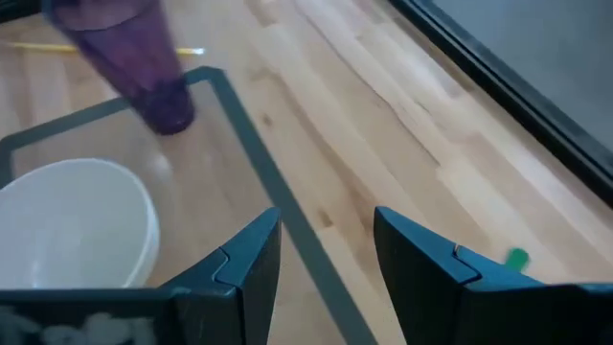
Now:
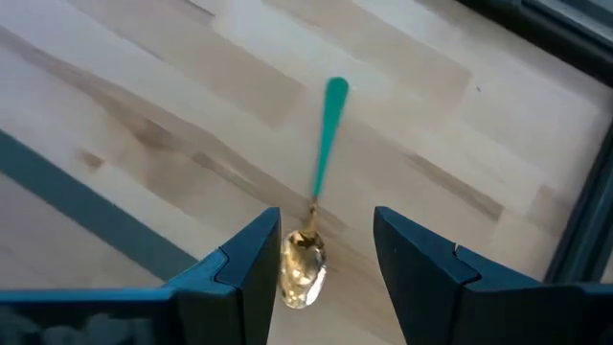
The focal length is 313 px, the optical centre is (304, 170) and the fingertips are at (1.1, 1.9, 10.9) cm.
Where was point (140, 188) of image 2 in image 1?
[349, 254]
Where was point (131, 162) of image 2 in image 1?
[352, 235]
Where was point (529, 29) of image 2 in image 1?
out of view
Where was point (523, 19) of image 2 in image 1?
out of view
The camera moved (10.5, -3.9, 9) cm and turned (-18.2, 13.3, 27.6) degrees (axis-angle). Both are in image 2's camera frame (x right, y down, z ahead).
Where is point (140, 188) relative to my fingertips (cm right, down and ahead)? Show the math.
Match in image 1: (349, 254)
Lens distortion: small
Without the rotation = (349, 254) rotated by (18.2, -13.3, -27.6) degrees = (287, 143)
Parallax in x = 287 − 140 = 147 px
Pixels from centre = 287 − 304 = -17 px
Depth = (focal length × move right − pixels from centre × move ahead) ÷ parallax = (313 × 10.5 − (-17) × 9) ÷ 147 = (3286.5 − (-153)) ÷ 147 = 3439.5 ÷ 147 = 23.4 cm
Right of the camera = (x − centre x) × depth ÷ focal length = (140 − 304) × 23.4 ÷ 313 = -12.3 cm
Down from the camera = (y − centre y) × depth ÷ focal length = (188 − 170) × 23.4 ÷ 313 = 1.3 cm
Offset = (right, down, depth) − fingertips = (-12.3, 1.3, 23.4) − (1.1, 1.9, 10.9) = (-13.4, -0.6, 12.5) cm
Between the fingers? no
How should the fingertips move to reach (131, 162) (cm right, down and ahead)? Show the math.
Match in image 1: (352, 235)
Lens distortion: small
Without the rotation = (352, 235) rotated by (18.2, -13.3, -27.6) degrees = (282, 126)
Parallax in x = 282 − 131 = 151 px
Pixels from centre = 282 − 304 = -22 px
Depth = (focal length × move right − pixels from centre × move ahead) ÷ parallax = (313 × 10.5 − (-22) × 9) ÷ 151 = (3286.5 − (-198)) ÷ 151 = 3484.5 ÷ 151 = 23.1 cm
Right of the camera = (x − centre x) × depth ÷ focal length = (131 − 304) × 23.1 ÷ 313 = -12.8 cm
Down from the camera = (y − centre y) × depth ÷ focal length = (162 − 170) × 23.1 ÷ 313 = -0.6 cm
Offset = (right, down, depth) − fingertips = (-12.8, -0.6, 23.1) − (1.1, 1.9, 10.9) = (-13.9, -2.5, 12.2) cm
Between the fingers? no
